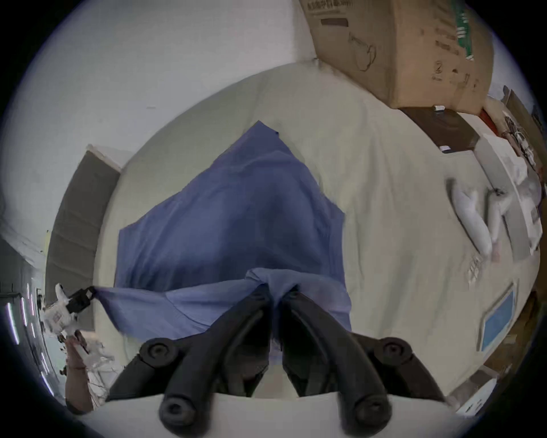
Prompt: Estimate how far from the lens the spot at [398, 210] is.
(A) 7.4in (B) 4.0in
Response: A

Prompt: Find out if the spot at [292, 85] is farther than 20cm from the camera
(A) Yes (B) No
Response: A

